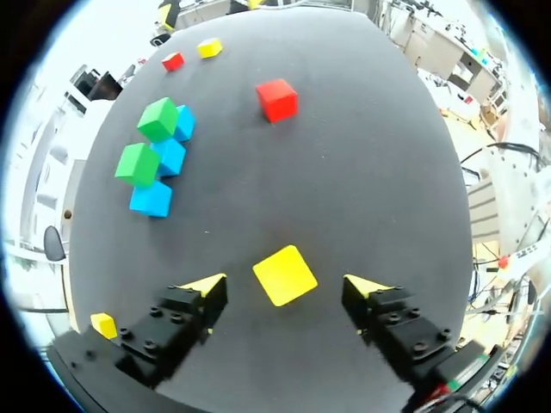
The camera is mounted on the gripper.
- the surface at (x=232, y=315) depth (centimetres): 13.0
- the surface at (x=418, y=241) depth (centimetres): 13.2
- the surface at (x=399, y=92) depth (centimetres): 17.4
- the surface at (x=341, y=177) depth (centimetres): 15.1
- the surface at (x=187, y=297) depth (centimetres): 6.9
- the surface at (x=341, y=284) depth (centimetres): 13.1
